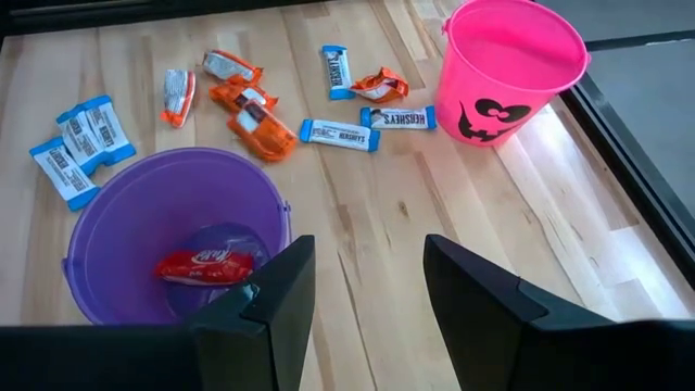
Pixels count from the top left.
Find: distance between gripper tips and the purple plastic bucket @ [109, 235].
Around 24.7cm to the purple plastic bucket @ [109, 235].
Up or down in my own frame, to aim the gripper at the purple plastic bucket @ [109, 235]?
It's down in the gripper's frame.
